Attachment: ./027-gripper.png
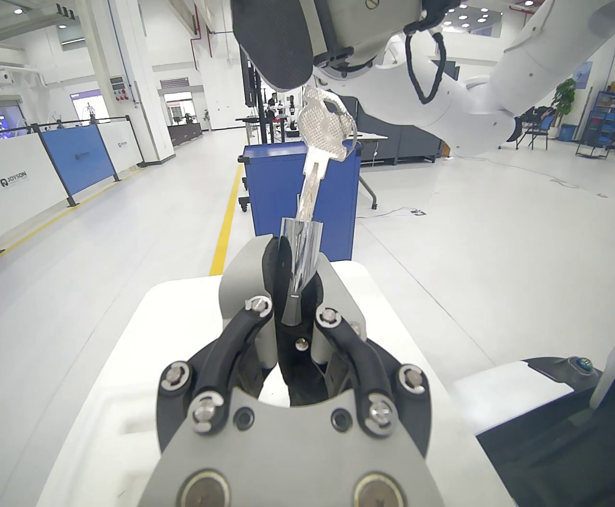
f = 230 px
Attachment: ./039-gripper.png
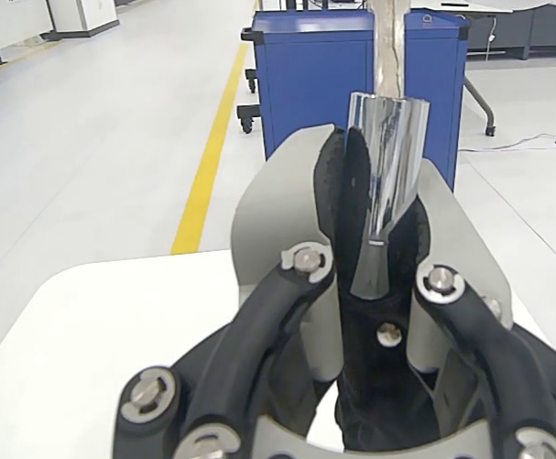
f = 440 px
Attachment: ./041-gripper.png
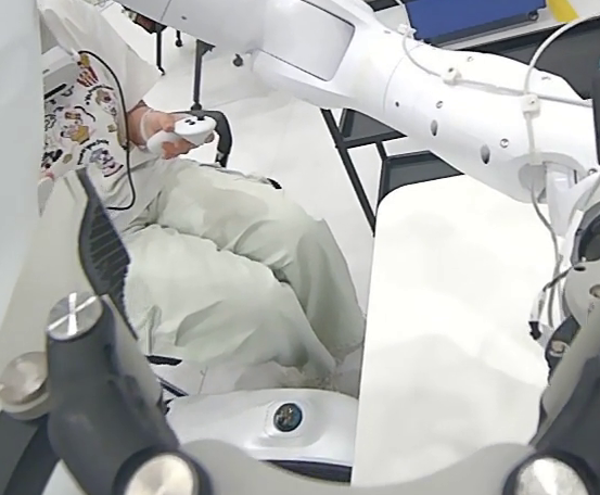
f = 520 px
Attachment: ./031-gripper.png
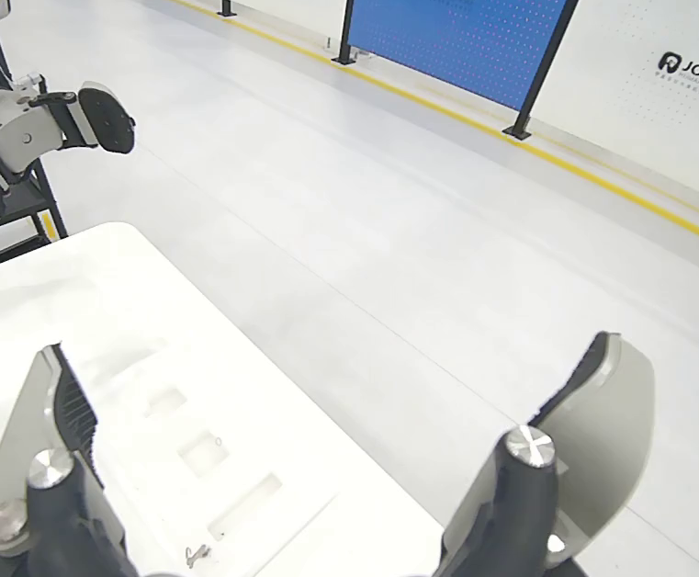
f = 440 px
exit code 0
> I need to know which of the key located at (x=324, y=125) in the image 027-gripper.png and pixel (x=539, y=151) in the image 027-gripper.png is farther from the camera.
pixel (x=539, y=151) in the image 027-gripper.png
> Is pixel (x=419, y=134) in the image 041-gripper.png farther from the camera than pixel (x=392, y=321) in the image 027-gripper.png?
no
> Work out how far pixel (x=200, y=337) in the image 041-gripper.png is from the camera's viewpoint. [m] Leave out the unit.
0.94
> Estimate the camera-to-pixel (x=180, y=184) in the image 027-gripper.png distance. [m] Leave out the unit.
3.77
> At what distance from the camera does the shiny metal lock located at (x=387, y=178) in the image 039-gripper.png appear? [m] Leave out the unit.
0.11
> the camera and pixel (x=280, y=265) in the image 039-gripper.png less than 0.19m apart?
yes
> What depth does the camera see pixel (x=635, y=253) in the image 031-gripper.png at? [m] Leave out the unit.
2.07
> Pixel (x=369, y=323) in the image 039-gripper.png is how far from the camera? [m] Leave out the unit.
0.11
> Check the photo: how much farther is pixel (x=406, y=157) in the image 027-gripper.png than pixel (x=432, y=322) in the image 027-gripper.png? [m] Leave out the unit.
2.77
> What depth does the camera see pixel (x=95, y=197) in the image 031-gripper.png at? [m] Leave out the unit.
1.58
